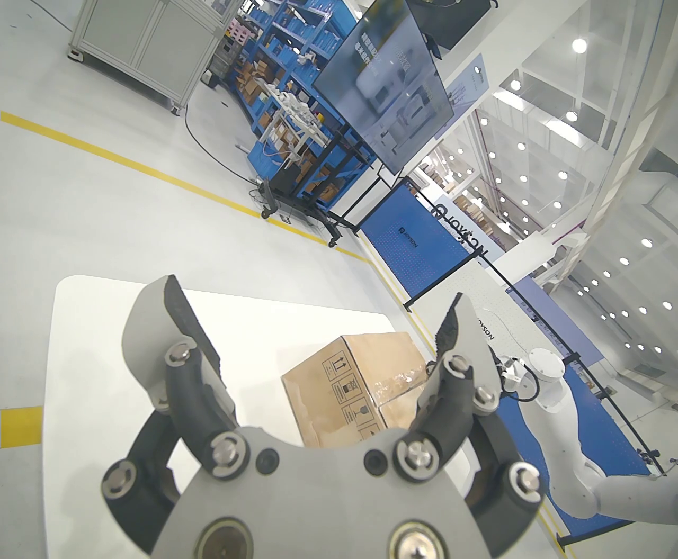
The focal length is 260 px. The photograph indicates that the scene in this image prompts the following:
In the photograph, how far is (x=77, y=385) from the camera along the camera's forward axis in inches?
10.49

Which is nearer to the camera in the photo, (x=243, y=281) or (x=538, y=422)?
(x=538, y=422)

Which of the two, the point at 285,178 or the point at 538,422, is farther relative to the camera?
the point at 285,178

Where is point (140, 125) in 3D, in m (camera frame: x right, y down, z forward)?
(-1.445, -1.247, 1.892)

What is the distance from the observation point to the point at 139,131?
72.33 inches

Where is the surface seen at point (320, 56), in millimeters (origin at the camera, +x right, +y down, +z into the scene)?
(-52, -2978, 3169)

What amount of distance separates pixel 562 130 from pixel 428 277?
12.158ft

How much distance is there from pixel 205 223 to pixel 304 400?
1.609 m

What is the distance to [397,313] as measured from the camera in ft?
10.344

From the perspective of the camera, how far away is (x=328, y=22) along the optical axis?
2.972 meters

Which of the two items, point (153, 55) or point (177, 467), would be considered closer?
point (177, 467)

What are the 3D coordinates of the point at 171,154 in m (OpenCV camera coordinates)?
(-1.212, -1.033, 1.954)

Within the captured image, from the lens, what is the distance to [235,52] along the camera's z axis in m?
3.935

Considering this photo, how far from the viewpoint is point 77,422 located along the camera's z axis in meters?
0.248

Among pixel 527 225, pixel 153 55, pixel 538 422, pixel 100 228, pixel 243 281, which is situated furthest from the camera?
pixel 527 225

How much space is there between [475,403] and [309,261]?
7.750ft

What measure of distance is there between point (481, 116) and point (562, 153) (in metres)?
1.732

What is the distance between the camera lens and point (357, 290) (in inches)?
108.56

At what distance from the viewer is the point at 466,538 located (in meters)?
0.046

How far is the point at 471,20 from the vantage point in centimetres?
227.4

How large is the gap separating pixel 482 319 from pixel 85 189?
139.99 inches

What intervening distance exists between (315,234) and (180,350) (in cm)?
297.0

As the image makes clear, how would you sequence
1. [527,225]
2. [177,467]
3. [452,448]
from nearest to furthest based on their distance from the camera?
1. [452,448]
2. [177,467]
3. [527,225]
